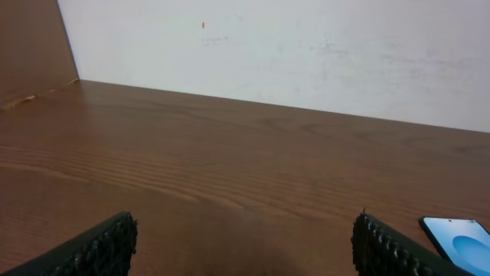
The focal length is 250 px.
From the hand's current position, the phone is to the right.
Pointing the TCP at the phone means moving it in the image down.
